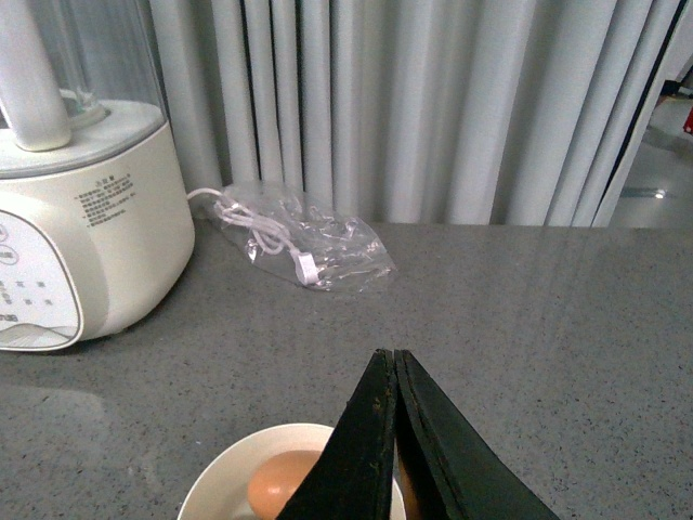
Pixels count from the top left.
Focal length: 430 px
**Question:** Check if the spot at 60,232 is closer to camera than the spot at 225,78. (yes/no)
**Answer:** Yes.

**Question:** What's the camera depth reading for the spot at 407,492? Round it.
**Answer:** ~0.07 m.

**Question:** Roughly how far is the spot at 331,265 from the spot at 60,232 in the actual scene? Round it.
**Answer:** ~0.25 m.

